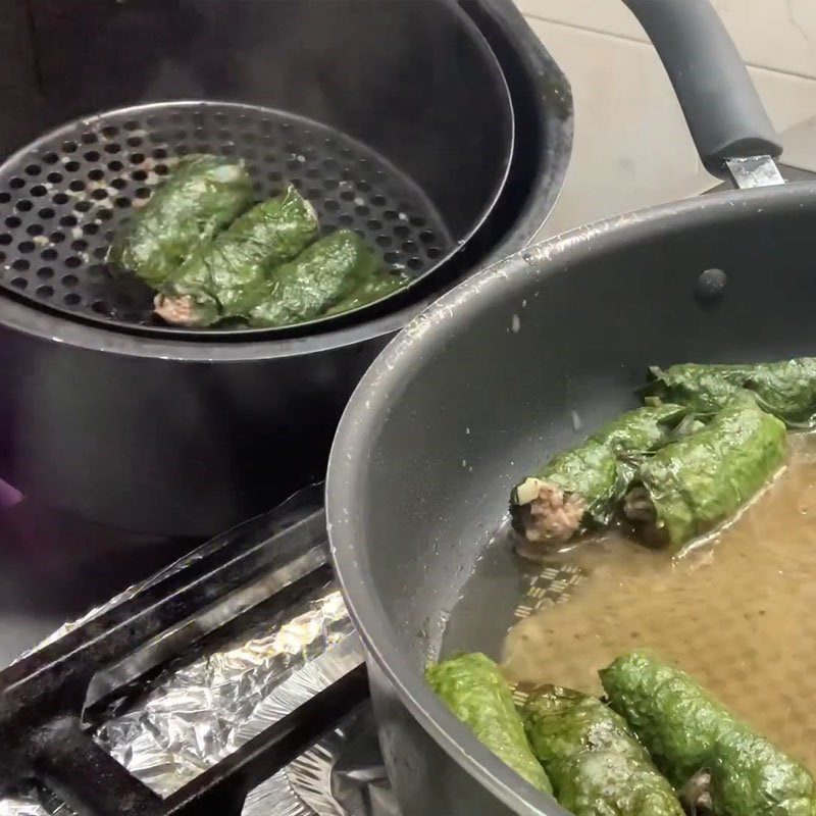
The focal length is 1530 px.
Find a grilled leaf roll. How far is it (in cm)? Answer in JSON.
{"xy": [590, 475], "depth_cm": 51.6}
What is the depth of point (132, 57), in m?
0.65
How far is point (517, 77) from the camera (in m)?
0.58
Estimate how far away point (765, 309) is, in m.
0.55
